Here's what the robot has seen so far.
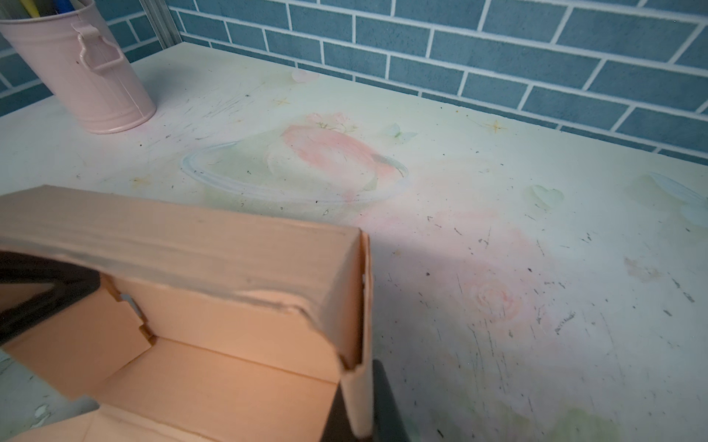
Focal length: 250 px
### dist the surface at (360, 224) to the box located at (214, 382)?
16.9 centimeters.

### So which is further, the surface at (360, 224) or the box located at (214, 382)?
The surface at (360, 224).

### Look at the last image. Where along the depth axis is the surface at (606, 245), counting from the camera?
25.5 centimeters.

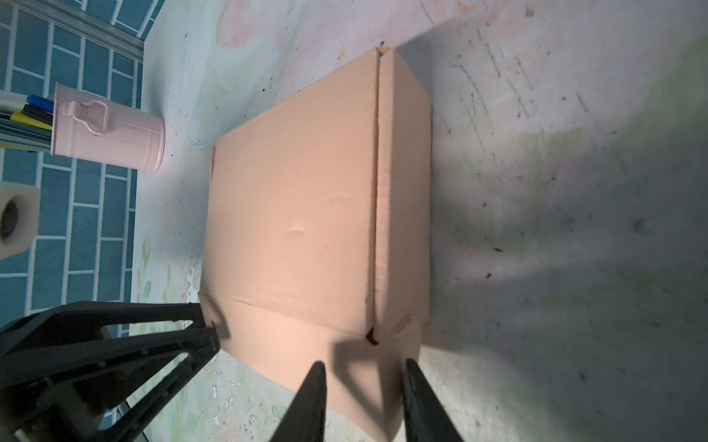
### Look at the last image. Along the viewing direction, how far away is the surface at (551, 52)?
9.9 centimeters.

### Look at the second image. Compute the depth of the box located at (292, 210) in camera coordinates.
11.6 centimeters.

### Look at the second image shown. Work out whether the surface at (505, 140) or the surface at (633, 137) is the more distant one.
The surface at (505, 140).

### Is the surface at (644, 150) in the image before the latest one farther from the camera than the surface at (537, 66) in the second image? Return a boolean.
True

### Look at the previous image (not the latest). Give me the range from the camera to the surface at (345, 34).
42.7 centimeters.

